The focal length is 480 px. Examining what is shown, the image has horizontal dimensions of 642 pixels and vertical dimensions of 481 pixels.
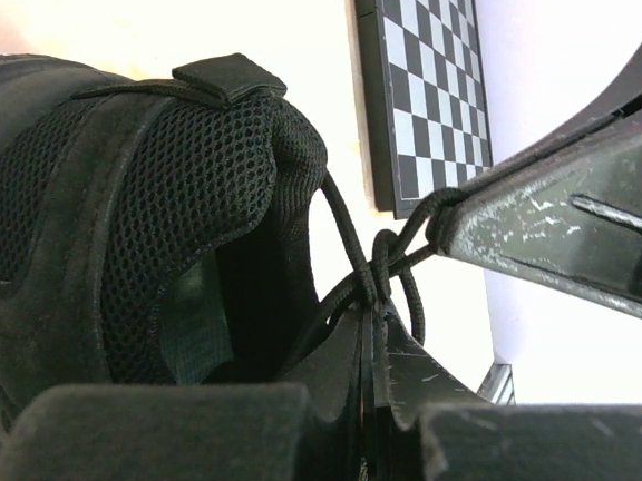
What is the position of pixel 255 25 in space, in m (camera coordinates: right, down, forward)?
(-0.036, -0.122, 0.278)

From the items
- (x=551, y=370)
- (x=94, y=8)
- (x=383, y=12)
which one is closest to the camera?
(x=94, y=8)

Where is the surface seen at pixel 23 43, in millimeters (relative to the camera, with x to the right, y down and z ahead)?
(-101, -68, 176)

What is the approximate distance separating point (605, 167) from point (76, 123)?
125mm

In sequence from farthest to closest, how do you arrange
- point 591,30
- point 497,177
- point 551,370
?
1. point 551,370
2. point 591,30
3. point 497,177

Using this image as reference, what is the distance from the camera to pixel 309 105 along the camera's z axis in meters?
0.32

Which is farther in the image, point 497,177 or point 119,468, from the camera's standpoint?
point 497,177

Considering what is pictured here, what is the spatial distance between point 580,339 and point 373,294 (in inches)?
24.78

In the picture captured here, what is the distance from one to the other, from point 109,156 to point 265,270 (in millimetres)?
53

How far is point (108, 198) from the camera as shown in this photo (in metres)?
0.10

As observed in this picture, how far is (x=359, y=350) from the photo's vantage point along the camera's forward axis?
9.8 centimetres

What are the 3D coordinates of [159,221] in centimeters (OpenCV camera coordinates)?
(-3.0, -0.4, 9.6)

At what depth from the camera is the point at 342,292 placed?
12.9 cm

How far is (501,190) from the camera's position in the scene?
4.55 inches

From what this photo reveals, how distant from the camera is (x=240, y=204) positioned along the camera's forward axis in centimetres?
9.6

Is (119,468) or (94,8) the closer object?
(119,468)

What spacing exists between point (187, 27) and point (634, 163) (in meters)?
0.20

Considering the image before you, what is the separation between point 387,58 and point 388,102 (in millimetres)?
37

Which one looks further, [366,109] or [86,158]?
[366,109]

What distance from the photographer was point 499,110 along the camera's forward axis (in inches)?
24.65

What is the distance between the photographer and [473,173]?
1.782 feet

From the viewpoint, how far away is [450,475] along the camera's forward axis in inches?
1.16

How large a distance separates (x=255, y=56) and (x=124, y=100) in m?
0.19
